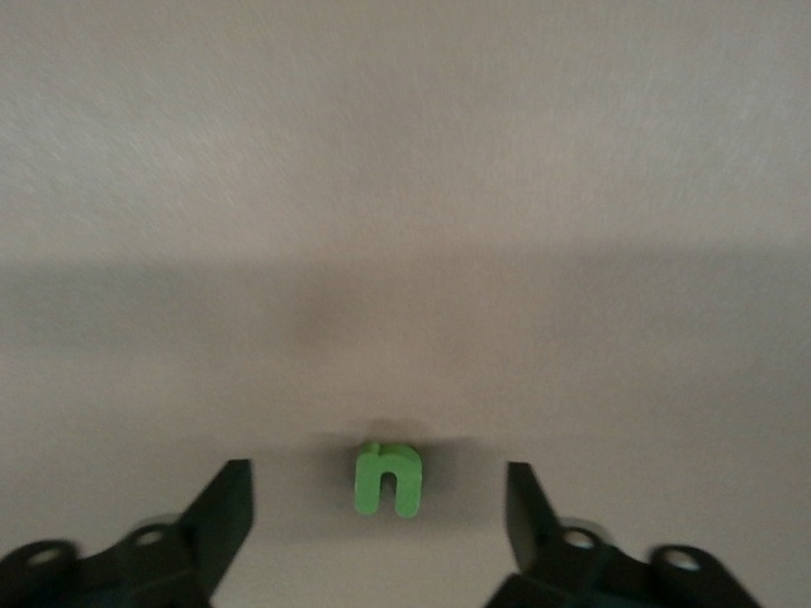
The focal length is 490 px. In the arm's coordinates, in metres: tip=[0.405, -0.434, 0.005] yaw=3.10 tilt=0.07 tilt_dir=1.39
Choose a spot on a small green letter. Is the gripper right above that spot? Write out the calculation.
Small green letter: at (368, 479)
Where the gripper would land: (379, 491)
Offset right in the picture: about -0.003 m
Offset up in the picture: about 0.005 m
Picture right, in the arm's axes = (cos(yaw), sin(yaw)) = (cos(3.10), sin(3.10)) = (-0.999, 0.042)
Picture up, in the arm's axes = (-sin(yaw), cos(yaw)) = (-0.042, -0.999)
Move = offset right * picture right + offset up * picture up = -0.003 * (-0.999, 0.042) + 0.005 * (-0.042, -0.999) = (0.003, -0.005) m
New position = tip + move = (0.405, -0.434) + (0.003, -0.005) = (0.408, -0.439) m
Length of the move = sqrt(0.003^2 + (-0.005)^2) = 0.006 m
Lined up (within 0.02 m)? 0.006 < 0.02, so yes
